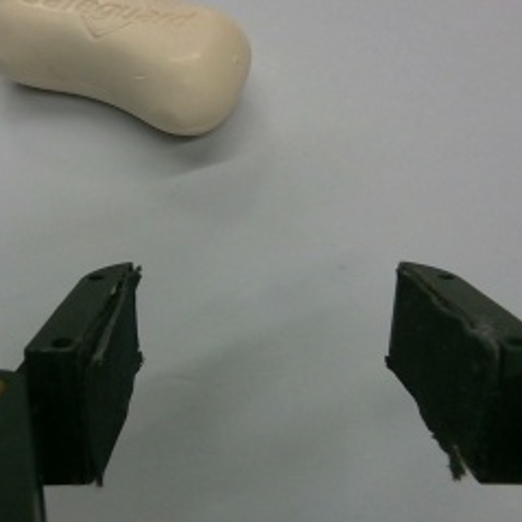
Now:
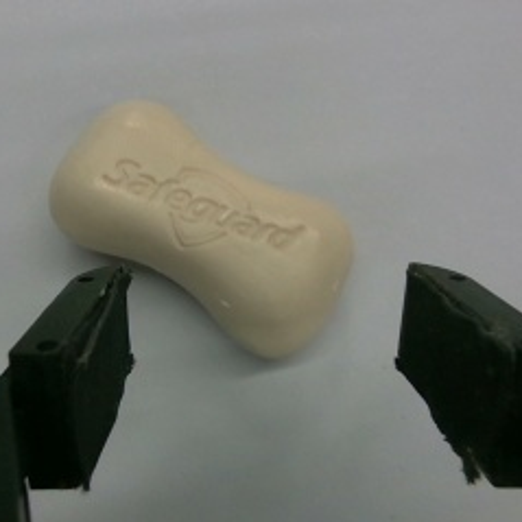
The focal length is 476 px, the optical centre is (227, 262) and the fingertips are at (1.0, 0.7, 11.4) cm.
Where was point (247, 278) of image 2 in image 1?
[154, 48]
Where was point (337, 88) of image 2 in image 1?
out of view
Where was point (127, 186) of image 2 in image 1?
[44, 3]
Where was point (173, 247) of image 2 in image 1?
[88, 40]
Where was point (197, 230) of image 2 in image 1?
[106, 23]
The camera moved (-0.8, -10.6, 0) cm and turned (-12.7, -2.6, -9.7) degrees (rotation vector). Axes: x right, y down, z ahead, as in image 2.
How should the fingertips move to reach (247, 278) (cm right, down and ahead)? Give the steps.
In image 1: (154, 48)
Lens distortion: small
Corrected for the turn = (154, 48) rotated by (12.7, 2.6, 9.7) degrees = (219, -103)
Parallax in y = -103 - 278 = -381 px
Pixels from centre = -103 - 262 = -365 px
Depth = (focal length * move down - pixels from centre * move ahead) / parallax = (476 * (-10.6) - (-365) * 0) / (-381) = (-5045.6 - 0) / (-381) = -5045.6 / (-381) = 13.2 cm
Right of the camera = (x - centre x) * depth / focal length = (247 - 227) * 13.2 / 476 = 0.6 cm
Down from the camera = (y - centre y) * depth / focal length = (278 - 262) * 13.2 / 476 = 0.4 cm
Offset = (right, down, depth) - fingertips = (0.6, 0.4, 13.2) - (1.0, 0.7, 11.4) = (-0.4, -0.3, 1.8) cm
Would the fingertips close on that exact spot? no
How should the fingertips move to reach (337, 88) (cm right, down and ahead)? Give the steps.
In image 1: out of view, so can't triangulate
Depth ≈ 18.3 cm
Right of the camera = (x - centre x) * depth / focal length = (337 - 227) * 18.3 / 476 = 4.2 cm
Down from the camera = (y - centre y) * depth / focal length = (88 - 262) * 18.3 / 476 = -6.7 cm
Offset = (right, down, depth) - fingertips = (4.2, -6.7, 18.3) - (1.0, 0.7, 11.4) = (3.2, -7.4, 6.9) cm
Would the fingertips close on that exact spot? no
